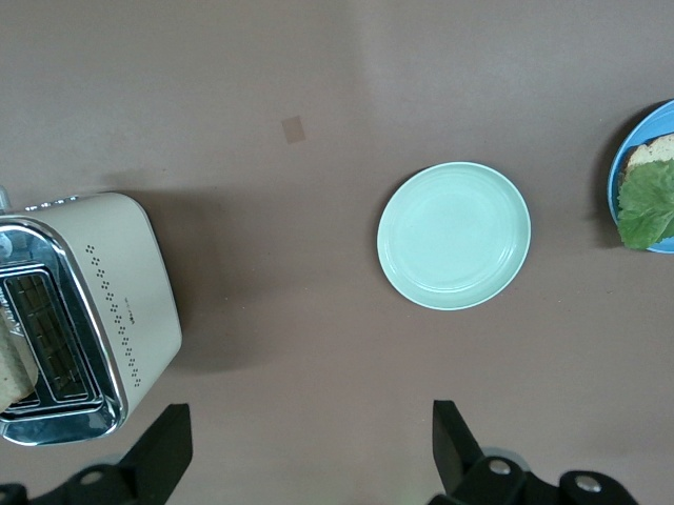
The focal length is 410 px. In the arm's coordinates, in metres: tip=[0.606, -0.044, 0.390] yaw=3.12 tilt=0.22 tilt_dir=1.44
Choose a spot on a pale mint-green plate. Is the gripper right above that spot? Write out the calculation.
Pale mint-green plate: pixel (455, 226)
Spot straight below the gripper: (339, 212)
Offset right in the picture ≈ 0.153 m
Offset up in the picture ≈ -0.021 m
Picture right, in the arm's axes = (cos(yaw), sin(yaw)) = (cos(3.12), sin(3.12)) = (-1.000, 0.022)
Picture up, in the arm's axes = (-sin(yaw), cos(yaw)) = (-0.022, -1.000)
Move = offset right * picture right + offset up * picture up = 0.153 * (-1.000, 0.022) + (-0.021) * (-0.022, -1.000) = (-0.153, 0.024) m
Goal = tip + move = (0.606, -0.044) + (-0.153, 0.024) = (0.453, -0.020) m
Distance to move = sqrt((-0.153)^2 + 0.024^2) = 0.155 m
Lined up (within 0.02 m)? 0.155 >= 0.02, so no
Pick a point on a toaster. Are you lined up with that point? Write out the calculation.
Toaster: pixel (87, 297)
Spot straight below the gripper: (339, 212)
Offset right in the picture ≈ -0.240 m
Offset up in the picture ≈ -0.044 m
Picture right, in the arm's axes = (cos(yaw), sin(yaw)) = (cos(3.12), sin(3.12)) = (-1.000, 0.022)
Picture up, in the arm's axes = (-sin(yaw), cos(yaw)) = (-0.022, -1.000)
Move = offset right * picture right + offset up * picture up = -0.240 * (-1.000, 0.022) + (-0.044) * (-0.022, -1.000) = (0.241, 0.039) m
Goal = tip + move = (0.606, -0.044) + (0.241, 0.039) = (0.847, -0.005) m
Distance to move = sqrt(0.241^2 + 0.039^2) = 0.244 m
Lined up (within 0.02 m)? 0.244 >= 0.02, so no
